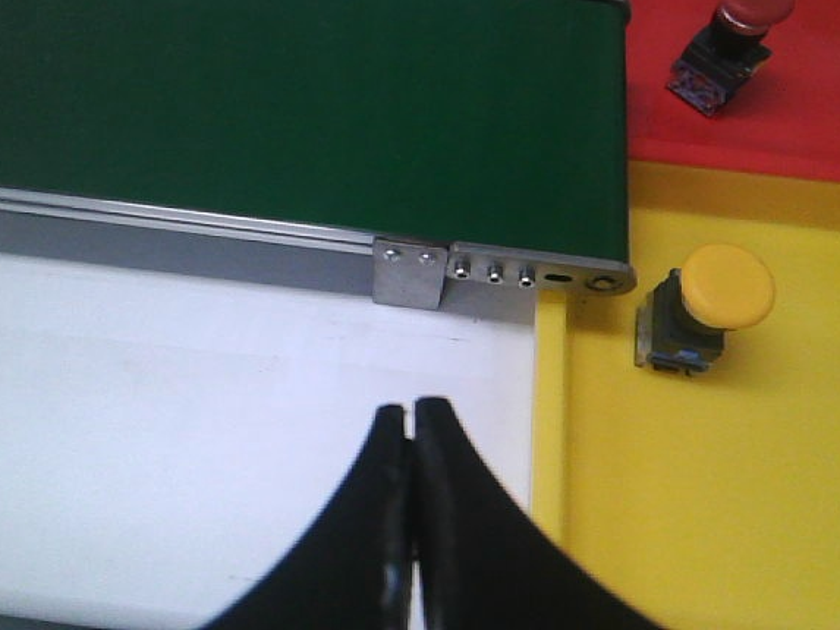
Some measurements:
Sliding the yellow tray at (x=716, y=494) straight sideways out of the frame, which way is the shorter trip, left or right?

right

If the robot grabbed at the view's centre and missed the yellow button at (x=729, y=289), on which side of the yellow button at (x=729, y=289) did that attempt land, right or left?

left

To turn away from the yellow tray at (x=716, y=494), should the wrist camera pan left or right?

left

